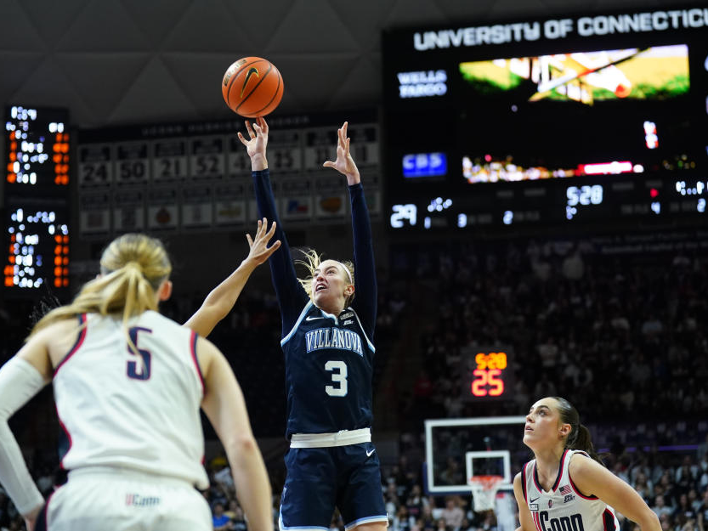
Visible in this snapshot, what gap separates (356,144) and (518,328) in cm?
489

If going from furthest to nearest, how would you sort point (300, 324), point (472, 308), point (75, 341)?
1. point (472, 308)
2. point (300, 324)
3. point (75, 341)

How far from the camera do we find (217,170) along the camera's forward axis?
18.3m

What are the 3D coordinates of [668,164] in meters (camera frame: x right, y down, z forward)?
(4.27, -1.37, 13.98)

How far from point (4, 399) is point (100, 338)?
0.97ft

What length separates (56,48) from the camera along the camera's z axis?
1919 cm

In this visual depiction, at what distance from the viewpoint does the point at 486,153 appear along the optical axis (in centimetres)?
1453

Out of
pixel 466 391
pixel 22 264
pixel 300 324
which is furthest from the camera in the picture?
pixel 22 264

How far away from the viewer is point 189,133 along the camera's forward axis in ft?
60.4

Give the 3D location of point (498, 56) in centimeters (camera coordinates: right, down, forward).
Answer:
(208, -300, 1480)

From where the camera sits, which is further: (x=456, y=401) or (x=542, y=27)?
(x=456, y=401)

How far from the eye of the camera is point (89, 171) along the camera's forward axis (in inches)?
724

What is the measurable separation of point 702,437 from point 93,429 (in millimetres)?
14607

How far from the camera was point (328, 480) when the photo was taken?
4879 millimetres

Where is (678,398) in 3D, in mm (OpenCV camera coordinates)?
(5401, 2220, 17141)

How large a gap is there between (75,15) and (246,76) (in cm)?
1276

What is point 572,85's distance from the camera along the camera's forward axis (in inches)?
573

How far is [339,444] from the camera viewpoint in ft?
16.1

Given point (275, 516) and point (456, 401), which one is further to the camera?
point (456, 401)

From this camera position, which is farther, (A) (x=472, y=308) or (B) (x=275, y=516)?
(A) (x=472, y=308)

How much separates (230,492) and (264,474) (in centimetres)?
1335

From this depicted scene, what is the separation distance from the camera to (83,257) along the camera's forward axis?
2248 centimetres

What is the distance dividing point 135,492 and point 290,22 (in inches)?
665
